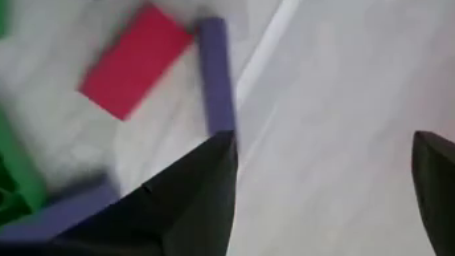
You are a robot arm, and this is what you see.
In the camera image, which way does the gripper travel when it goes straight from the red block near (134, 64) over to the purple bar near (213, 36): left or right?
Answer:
right
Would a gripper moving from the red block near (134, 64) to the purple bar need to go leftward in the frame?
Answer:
no
